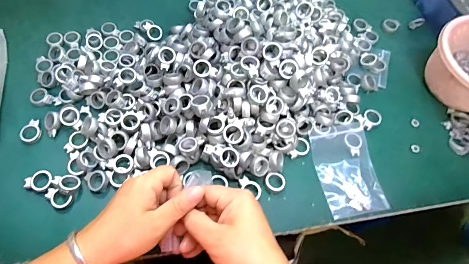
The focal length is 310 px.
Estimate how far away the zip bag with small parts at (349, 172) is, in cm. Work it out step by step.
Opposite edges: (331, 127), (361, 216)
Real size ≈ 13.0 cm
Size in pixels = sqrt((361 - 331)^2 + (216 - 127)^2) = 94 px
Distance from the camera = focal length * real size / size in pixels = 310 * 13.0 / 94 = 42.9 cm
